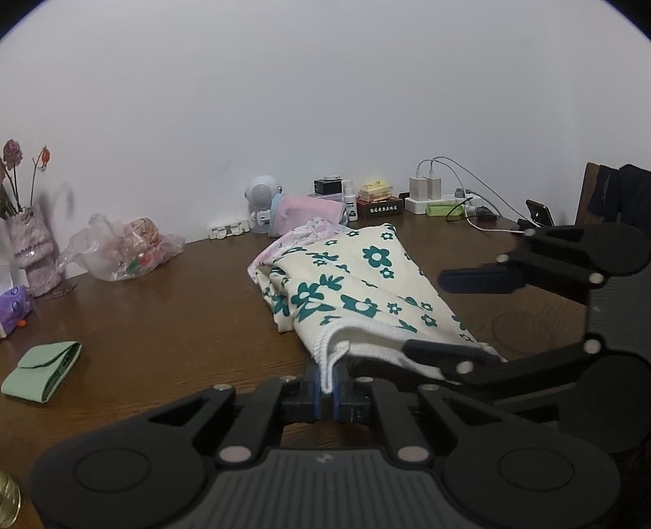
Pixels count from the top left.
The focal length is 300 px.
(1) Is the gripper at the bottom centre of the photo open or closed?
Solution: The gripper appears to be closed on the edge of the fabric.
(2) Hey, which is nearer the camera, point column 78, row 186 or the brown table at column 162, row 326? Tell me briefly.
Solution: the brown table at column 162, row 326
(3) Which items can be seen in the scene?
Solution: A table, floral fabric, a vase with flowers, a clear plastic bag, white cables and a gripper
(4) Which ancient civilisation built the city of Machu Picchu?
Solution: Machu Picchu was built by the Inca civilisation.
(5) Give the depth of the plastic bag at column 121, row 252 relative to the camera. (in cm) Tell me briefly.
Solution: Estimated at 51.1 cm.
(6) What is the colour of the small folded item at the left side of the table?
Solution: Light green
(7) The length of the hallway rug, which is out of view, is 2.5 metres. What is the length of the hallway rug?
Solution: 2.5 metres
